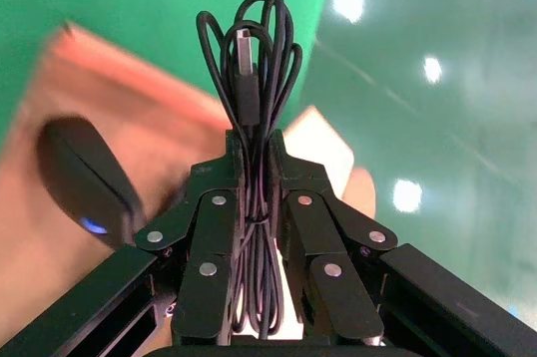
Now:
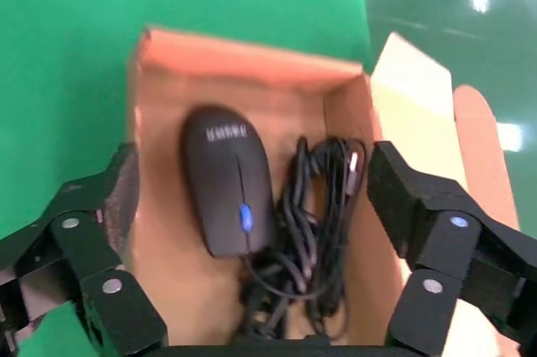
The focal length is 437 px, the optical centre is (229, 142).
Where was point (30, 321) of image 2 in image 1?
on the gripper
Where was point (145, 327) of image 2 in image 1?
on the gripper
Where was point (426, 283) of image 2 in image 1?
on the gripper
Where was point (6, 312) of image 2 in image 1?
on the gripper
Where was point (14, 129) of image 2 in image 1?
out of view
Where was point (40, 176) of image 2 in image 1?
out of view
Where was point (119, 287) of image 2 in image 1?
on the gripper
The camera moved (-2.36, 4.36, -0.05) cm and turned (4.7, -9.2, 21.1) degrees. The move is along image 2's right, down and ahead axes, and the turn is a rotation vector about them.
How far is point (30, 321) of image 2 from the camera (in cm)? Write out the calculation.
Same point in image 1: it moves with the camera, so can't triangulate
Depth by eye ≈ 10.2 cm
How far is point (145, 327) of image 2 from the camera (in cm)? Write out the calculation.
Same point in image 1: it moves with the camera, so can't triangulate
Depth by eye ≈ 7.7 cm
